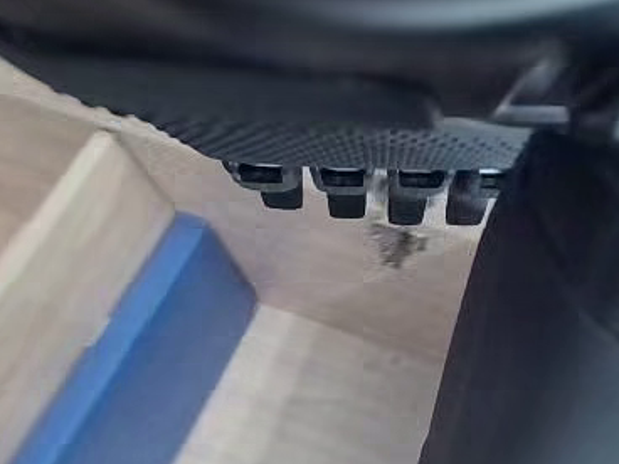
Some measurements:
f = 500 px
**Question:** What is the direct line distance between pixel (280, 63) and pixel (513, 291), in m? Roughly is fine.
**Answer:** approx. 0.04 metres

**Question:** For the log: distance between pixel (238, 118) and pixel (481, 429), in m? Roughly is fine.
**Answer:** approx. 0.05 metres

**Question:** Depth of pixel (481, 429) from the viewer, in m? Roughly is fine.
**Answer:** approx. 0.06 metres

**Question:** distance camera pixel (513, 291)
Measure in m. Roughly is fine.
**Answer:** approx. 0.06 metres

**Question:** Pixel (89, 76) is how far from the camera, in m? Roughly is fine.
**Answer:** approx. 0.06 metres

